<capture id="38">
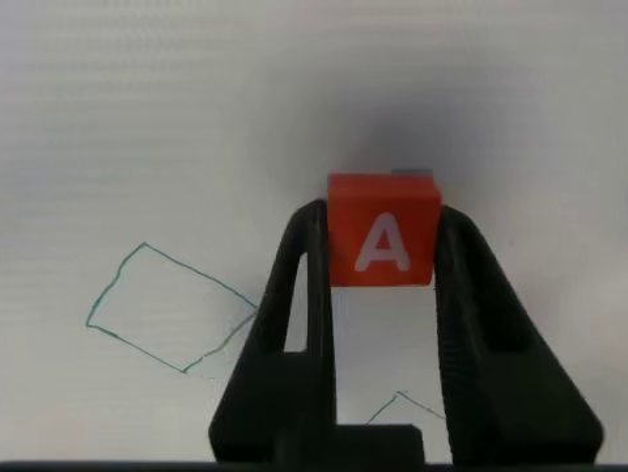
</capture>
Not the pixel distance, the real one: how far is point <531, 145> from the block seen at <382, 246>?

2.1 in.

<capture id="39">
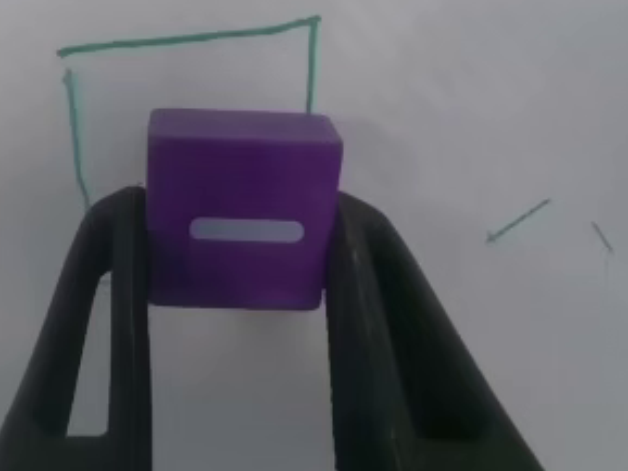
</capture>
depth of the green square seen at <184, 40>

4.9 in.

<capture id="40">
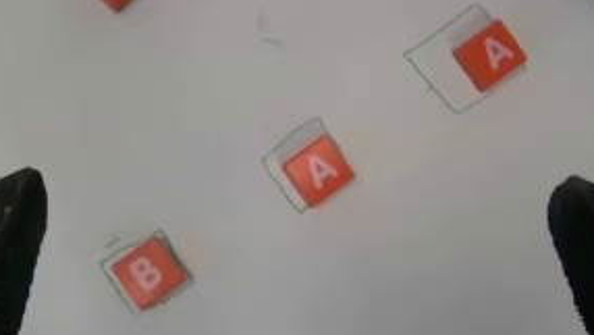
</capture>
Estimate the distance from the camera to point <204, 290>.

14.8 in.

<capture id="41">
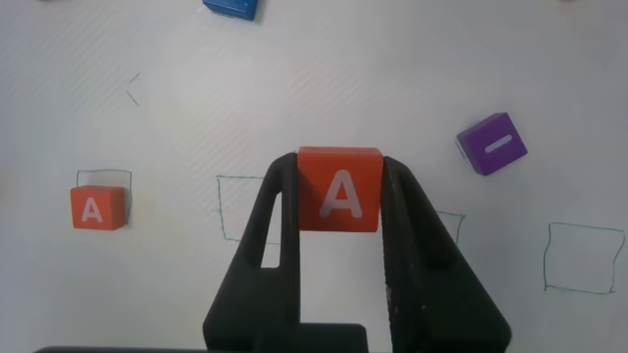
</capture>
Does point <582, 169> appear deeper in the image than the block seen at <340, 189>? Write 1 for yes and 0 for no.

1

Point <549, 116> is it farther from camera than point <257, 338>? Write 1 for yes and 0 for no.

1

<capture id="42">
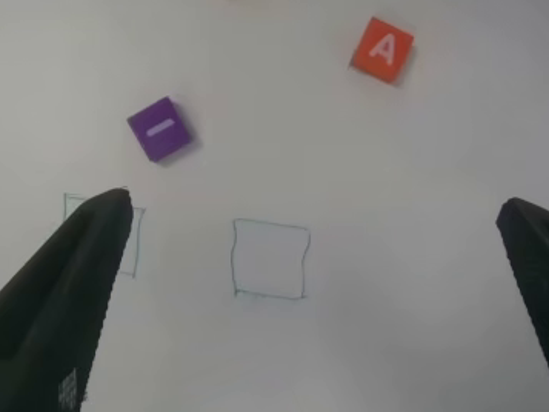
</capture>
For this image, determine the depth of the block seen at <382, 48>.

12.4 in.

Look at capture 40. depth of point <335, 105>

15.9 in.

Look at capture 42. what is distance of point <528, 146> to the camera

13.1 in.

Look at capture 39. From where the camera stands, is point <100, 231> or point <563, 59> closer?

Point <100, 231>.

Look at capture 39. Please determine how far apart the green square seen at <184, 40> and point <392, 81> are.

1.5 in.

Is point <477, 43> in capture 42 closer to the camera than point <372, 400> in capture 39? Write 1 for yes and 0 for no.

0

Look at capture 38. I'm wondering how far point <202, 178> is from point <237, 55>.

1.4 in.

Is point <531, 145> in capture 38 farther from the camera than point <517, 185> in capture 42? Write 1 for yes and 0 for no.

0

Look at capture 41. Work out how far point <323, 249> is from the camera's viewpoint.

9.2 in.

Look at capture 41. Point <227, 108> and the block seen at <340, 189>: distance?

5.4 in.

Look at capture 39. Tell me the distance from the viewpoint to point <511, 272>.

6.3 in.

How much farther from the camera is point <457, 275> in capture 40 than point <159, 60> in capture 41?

6.9 in.

